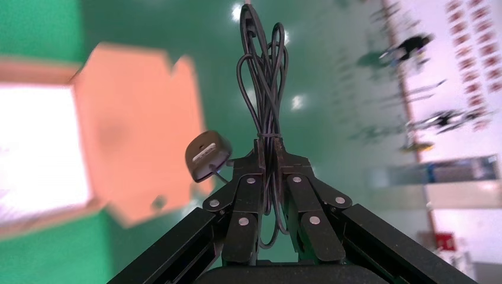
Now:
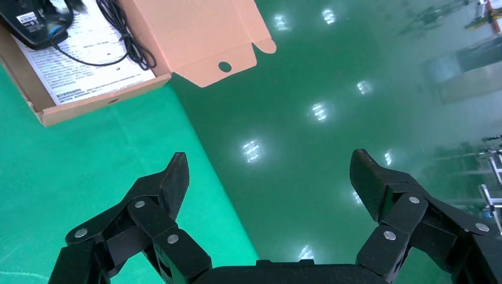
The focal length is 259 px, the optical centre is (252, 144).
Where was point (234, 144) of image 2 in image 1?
hidden
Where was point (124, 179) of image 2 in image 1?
out of view
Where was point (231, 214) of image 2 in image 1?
out of view
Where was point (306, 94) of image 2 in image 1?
hidden
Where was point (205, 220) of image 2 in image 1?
out of view
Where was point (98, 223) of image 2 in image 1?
on the gripper
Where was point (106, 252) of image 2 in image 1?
on the gripper
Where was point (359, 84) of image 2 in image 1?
hidden
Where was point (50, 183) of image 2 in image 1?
out of view
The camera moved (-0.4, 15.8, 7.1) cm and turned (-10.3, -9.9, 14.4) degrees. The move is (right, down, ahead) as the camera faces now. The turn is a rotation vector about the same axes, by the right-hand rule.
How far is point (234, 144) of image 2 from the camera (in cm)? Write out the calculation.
In image 1: hidden, so can't triangulate
Depth ≈ 52.0 cm
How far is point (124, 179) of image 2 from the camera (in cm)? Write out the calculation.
In image 1: out of view, so can't triangulate
Depth ≈ 38.3 cm
